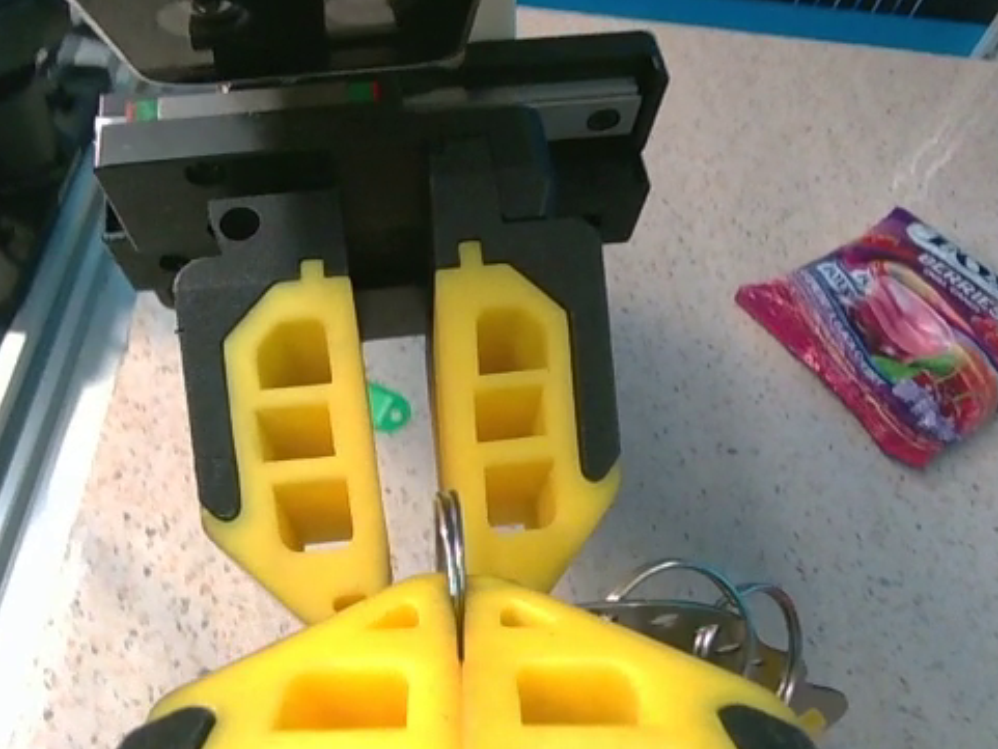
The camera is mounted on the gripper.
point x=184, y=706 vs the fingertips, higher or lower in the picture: lower
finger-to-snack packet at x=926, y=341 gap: 41 centimeters
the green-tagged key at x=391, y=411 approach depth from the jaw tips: 25 centimeters
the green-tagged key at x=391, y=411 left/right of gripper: left
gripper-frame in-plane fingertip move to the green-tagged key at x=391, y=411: 3 centimeters left, 14 centimeters down
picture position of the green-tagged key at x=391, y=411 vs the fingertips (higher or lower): higher
